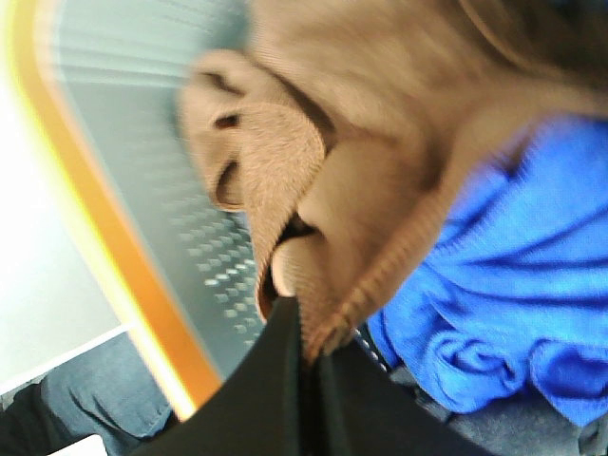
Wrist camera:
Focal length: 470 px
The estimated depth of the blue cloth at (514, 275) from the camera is 244 millimetres.
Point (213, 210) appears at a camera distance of 321 millimetres.
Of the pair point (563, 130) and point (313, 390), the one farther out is point (563, 130).
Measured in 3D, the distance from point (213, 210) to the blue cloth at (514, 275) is 190 millimetres.
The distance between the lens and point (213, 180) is 319 millimetres.
